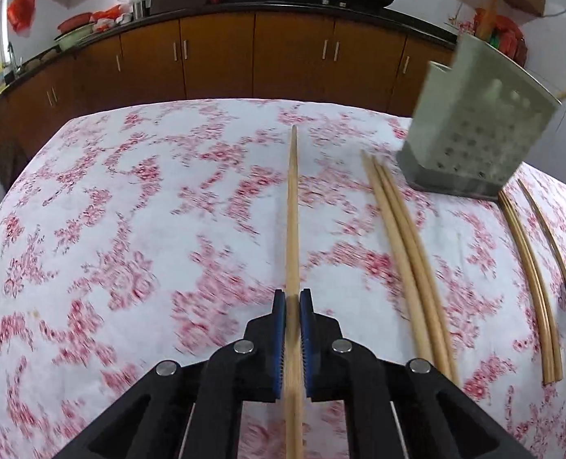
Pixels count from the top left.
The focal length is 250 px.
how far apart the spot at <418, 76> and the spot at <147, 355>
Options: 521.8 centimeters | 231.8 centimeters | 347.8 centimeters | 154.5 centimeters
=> 154.5 centimeters
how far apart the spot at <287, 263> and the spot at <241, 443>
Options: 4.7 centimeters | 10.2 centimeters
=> 10.2 centimeters
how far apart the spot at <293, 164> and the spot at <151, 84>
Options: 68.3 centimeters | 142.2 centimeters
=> 142.2 centimeters
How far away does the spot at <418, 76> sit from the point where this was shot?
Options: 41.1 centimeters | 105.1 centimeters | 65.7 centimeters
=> 105.1 centimeters
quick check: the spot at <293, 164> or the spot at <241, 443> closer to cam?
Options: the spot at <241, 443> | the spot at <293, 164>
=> the spot at <241, 443>
